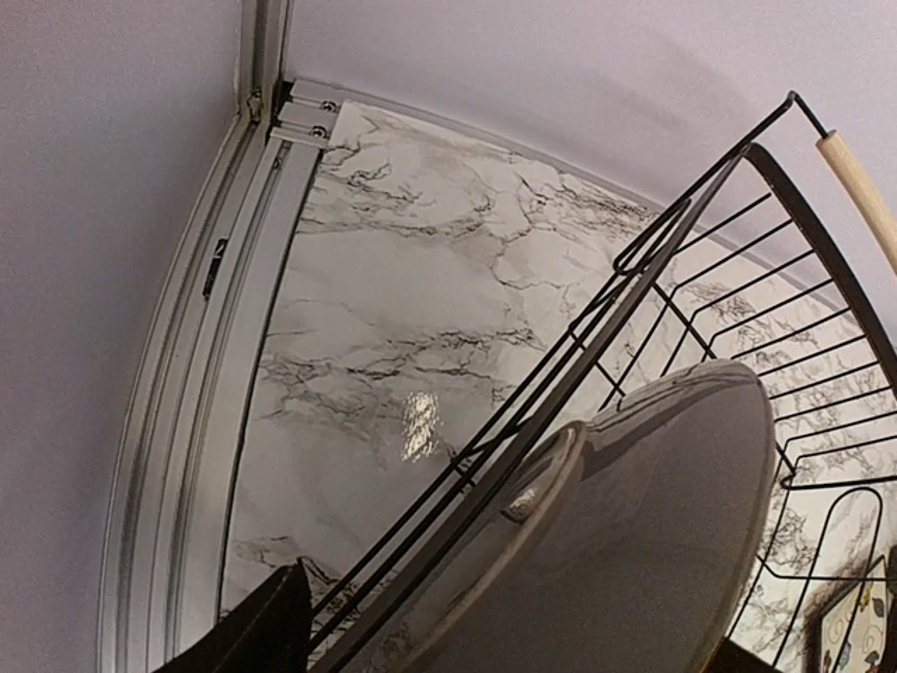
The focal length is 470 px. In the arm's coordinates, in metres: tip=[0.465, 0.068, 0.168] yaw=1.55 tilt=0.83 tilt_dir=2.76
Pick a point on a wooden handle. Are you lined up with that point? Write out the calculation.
Wooden handle: pixel (833, 147)
Going straight down, the gripper lands at: (354, 537)
Error right in the picture ≈ 0.229 m
Error up in the picture ≈ 0.195 m
Picture right, in the arm's axes = (cos(yaw), sin(yaw)) = (cos(1.55), sin(1.55)) = (0.021, 1.000)
Picture up, in the arm's axes = (-sin(yaw), cos(yaw)) = (-1.000, 0.021)
Move = error right × picture right + error up × picture up = 0.229 × (0.021, 1.000) + 0.195 × (-1.000, 0.021) = (-0.190, 0.233) m
Goal = tip + move = (0.465, 0.068) + (-0.190, 0.233) = (0.275, 0.301) m
Distance to move = √((-0.190)² + 0.233²) = 0.301 m
Lined up (within 0.02 m)? 0.301 ≥ 0.02, so no
